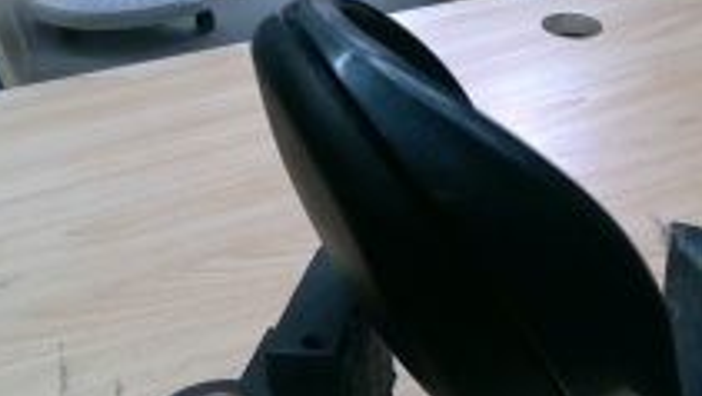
Q1. Can you tell how far the spot at pixel (78, 154) is from the camera? Give it in centimetres. Format: JSON
A1. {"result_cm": 45.8}

Q2. Given 60 centimeters, is the spot at pixel (148, 337) nearer the camera than that? Format: JSON
A2. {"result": true}

Q3. How far away does the spot at pixel (64, 51) sit from the point where this was shot? Give it in centimetres. Format: JSON
A3. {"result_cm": 195.9}

Q4. Who's closer to the camera, the spot at pixel (224, 224) or the spot at pixel (580, 61)? Format: JSON
A4. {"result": "spot at pixel (224, 224)"}

Q5. The spot at pixel (18, 311) and the spot at pixel (8, 58): which one is nearer to the camera? Format: JSON
A5. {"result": "spot at pixel (18, 311)"}

Q6. Can you estimate how far the spot at pixel (580, 61) is from the spot at pixel (224, 224)? Give it in centimetres. Format: JSON
A6. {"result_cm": 29.2}

